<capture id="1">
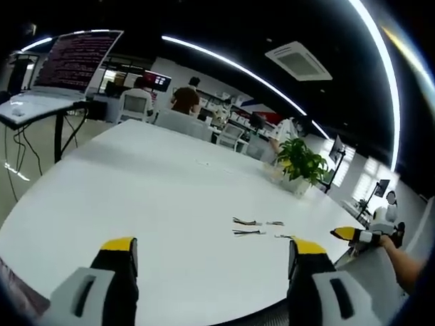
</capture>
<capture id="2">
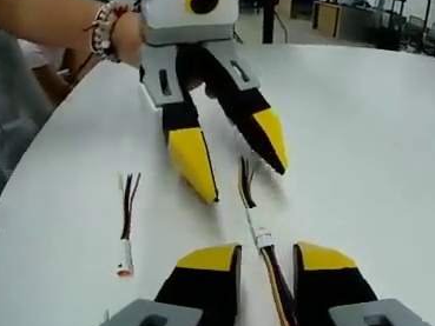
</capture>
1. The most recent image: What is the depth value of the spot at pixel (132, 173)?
The camera sees the spot at pixel (132, 173) at a depth of 0.23 metres.
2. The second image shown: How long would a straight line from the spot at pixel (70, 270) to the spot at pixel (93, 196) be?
The estimated distance from the spot at pixel (93, 196) to the spot at pixel (70, 270) is 0.07 metres.
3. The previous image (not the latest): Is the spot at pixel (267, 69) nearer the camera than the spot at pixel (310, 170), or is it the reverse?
Of the spot at pixel (267, 69) and the spot at pixel (310, 170), the camera is closer to the spot at pixel (310, 170).
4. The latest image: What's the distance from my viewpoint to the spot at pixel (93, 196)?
As far as I can tell, the spot at pixel (93, 196) is 0.21 metres from the camera.
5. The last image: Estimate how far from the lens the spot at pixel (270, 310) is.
The camera is separated from the spot at pixel (270, 310) by 0.13 metres.
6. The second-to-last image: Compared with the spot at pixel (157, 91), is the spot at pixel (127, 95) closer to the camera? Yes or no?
Yes
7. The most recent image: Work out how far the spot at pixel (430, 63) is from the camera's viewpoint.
Seen from the camera, the spot at pixel (430, 63) lies at a depth of 0.57 metres.
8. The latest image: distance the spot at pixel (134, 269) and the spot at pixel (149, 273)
The straight-line distance between the spot at pixel (134, 269) and the spot at pixel (149, 273) is 0.01 metres.
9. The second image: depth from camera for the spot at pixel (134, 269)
The image puts the spot at pixel (134, 269) at a depth of 0.15 metres.
